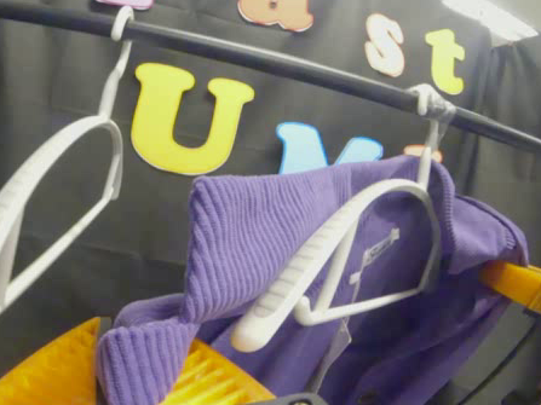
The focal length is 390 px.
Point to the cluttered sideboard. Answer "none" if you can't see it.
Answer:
none
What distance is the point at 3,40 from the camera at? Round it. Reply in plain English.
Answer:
Close to 77 cm.
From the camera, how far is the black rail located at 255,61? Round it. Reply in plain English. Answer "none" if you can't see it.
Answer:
I'd estimate 33 cm.
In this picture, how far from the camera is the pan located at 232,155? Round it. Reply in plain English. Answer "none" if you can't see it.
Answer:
none
